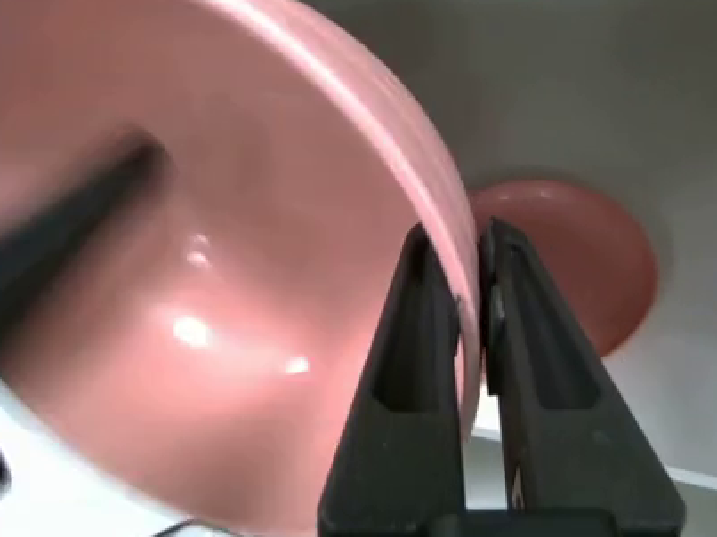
In this image, the depth of the small red dish @ [571, 278] is roughly thirty-seven centimetres.
Measured in 3D, the distance from the small red dish @ [571, 278] to point [593, 132] is fourteen centimetres.
The segment joining point [362, 292] and point [171, 349] has a length of six centimetres.
Point [682, 240] appears at a camera distance of thirty-six centimetres.
Given point [523, 146] and point [580, 299], the farther one from the lens is point [523, 146].
Comparing how far point [593, 132] and point [171, 349] are from the camera, the farther is point [593, 132].
Point [362, 292] lies at roughly seventeen centimetres from the camera.
The distance between the camera and point [139, 269] comes out to eighteen centimetres.
